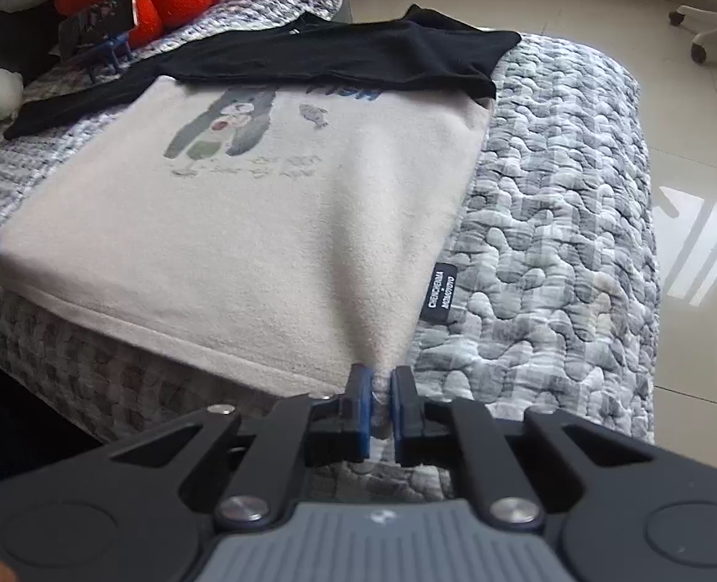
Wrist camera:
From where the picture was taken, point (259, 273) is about 265 mm away.
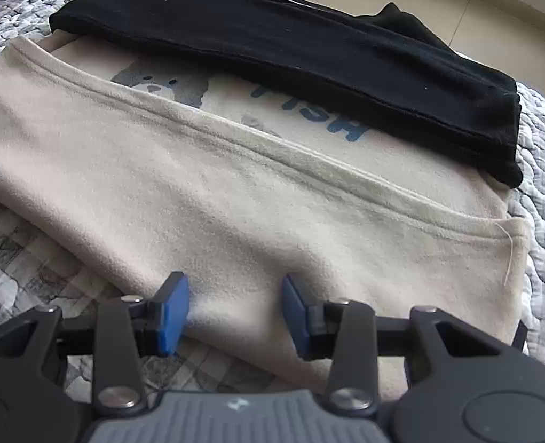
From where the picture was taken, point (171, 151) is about 211 mm away.
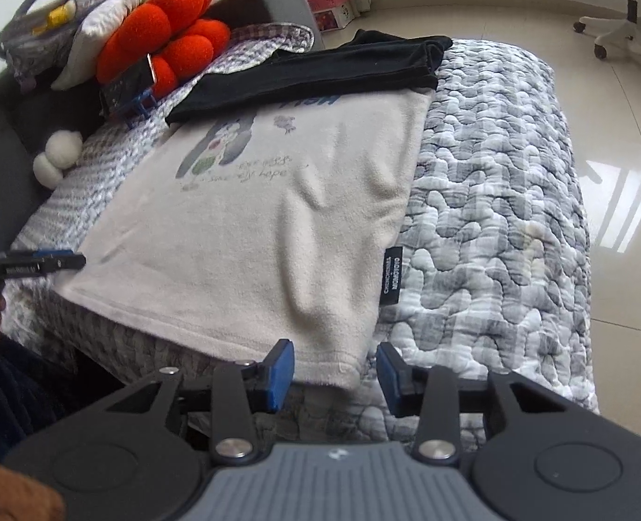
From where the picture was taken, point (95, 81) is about 758 mm away.
